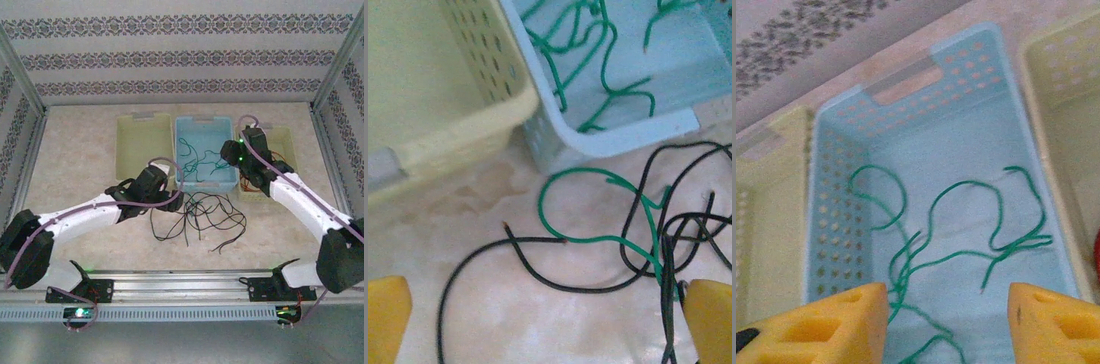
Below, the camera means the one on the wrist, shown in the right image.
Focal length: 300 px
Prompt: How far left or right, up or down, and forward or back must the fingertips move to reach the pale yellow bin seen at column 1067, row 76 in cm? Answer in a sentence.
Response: The fingertips need to go 10.6 cm to the right, 4.5 cm up and 20.4 cm forward.

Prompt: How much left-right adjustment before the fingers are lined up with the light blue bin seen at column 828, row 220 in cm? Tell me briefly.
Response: Approximately 11.4 cm to the left.

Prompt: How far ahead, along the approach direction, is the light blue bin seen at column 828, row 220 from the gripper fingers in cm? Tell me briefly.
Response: 17.7 cm more.

